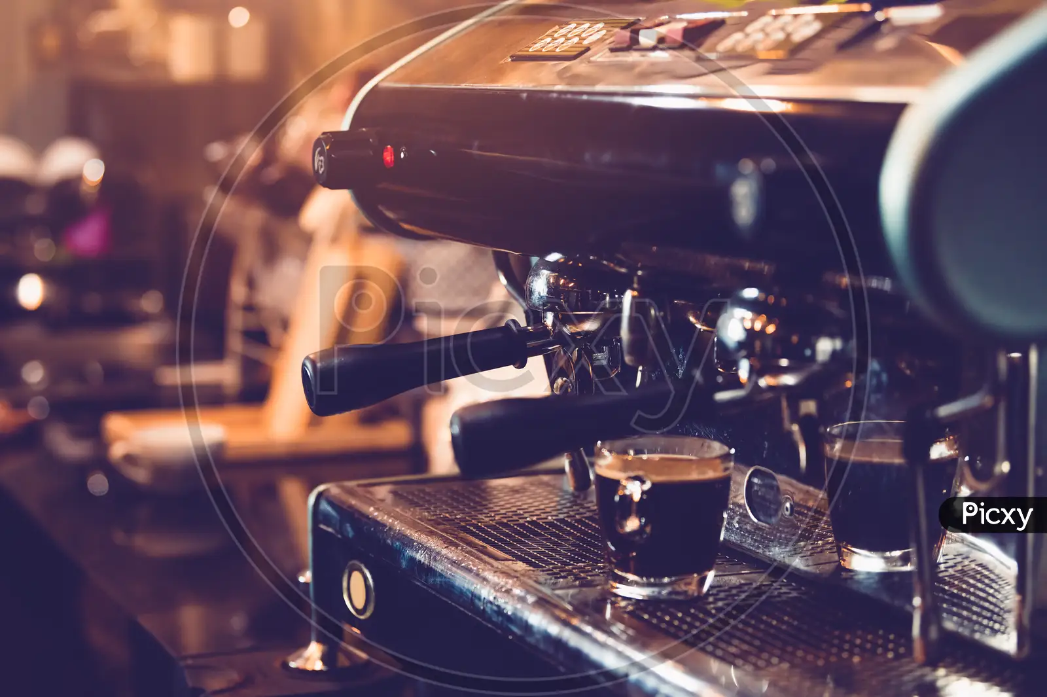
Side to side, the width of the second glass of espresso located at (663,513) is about 0.05 m.
